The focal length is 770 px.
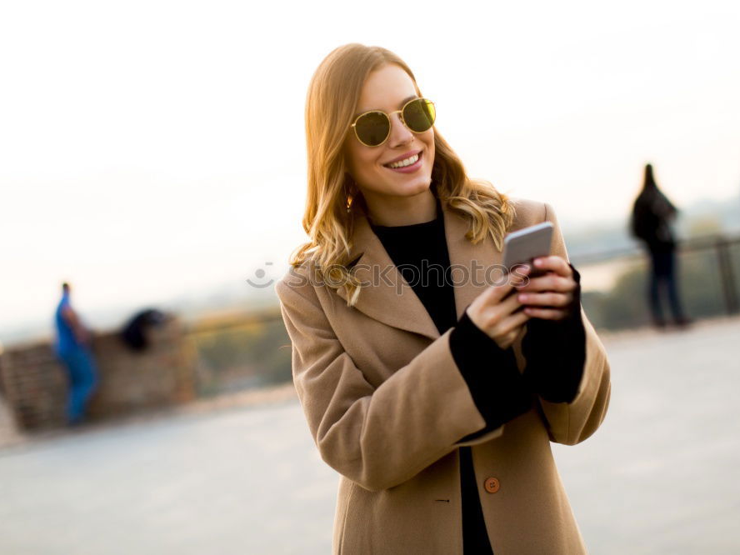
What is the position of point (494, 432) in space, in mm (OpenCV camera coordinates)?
(249, 311, 1530)

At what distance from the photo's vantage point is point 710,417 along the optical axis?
583 cm

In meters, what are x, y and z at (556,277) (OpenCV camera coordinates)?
(0.35, 0.00, 1.43)

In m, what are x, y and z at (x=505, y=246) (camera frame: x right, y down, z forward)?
(0.24, -0.06, 1.37)

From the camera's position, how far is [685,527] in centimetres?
399

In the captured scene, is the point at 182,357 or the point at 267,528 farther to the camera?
the point at 182,357

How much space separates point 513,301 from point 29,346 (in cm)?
1003

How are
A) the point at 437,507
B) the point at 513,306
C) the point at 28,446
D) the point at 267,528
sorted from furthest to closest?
the point at 28,446
the point at 267,528
the point at 437,507
the point at 513,306

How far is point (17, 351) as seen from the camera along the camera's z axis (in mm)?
10179

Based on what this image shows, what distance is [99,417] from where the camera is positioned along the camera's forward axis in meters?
10.2

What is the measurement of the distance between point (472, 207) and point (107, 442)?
7900 mm

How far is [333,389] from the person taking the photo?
168 cm

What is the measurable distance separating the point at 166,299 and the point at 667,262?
6.74 metres

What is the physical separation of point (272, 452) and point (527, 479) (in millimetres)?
5604

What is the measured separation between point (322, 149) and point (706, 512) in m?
3.37

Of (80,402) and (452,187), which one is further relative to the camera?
(80,402)

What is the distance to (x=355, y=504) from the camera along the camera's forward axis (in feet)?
5.93

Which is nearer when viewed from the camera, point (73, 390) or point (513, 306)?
point (513, 306)

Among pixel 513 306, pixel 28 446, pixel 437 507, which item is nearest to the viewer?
pixel 513 306

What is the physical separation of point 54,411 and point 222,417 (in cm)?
254

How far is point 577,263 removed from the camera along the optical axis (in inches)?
434

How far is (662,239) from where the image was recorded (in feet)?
30.8

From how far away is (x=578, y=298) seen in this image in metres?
1.49
